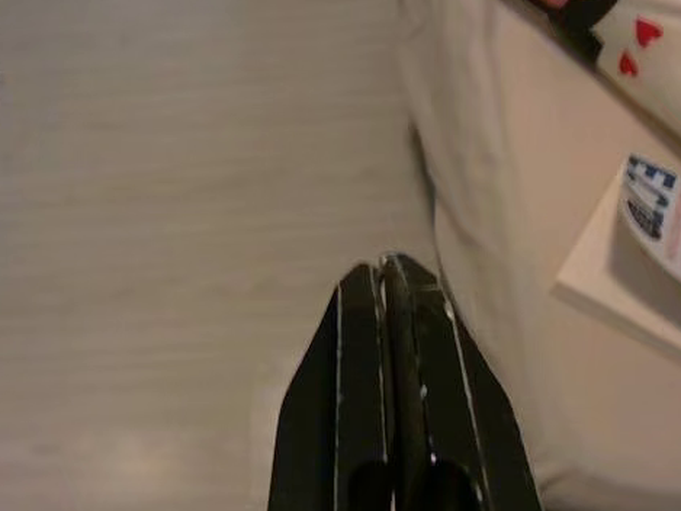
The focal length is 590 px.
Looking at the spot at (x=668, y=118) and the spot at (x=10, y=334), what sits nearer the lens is the spot at (x=668, y=118).
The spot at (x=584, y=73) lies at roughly 47.7 cm from the camera.
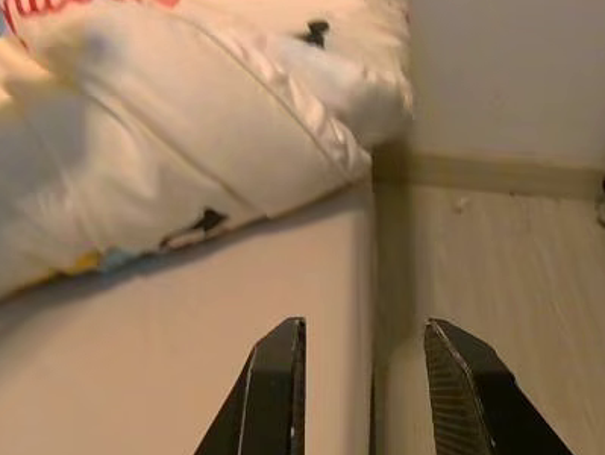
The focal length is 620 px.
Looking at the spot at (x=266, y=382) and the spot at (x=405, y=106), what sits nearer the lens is the spot at (x=266, y=382).
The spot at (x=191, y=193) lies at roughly 35.8 cm from the camera.
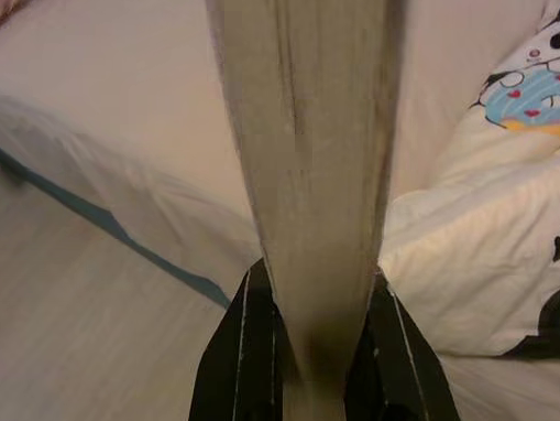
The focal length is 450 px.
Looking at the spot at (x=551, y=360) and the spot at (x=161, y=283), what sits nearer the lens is the spot at (x=551, y=360).
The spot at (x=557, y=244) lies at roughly 33.7 cm from the camera.
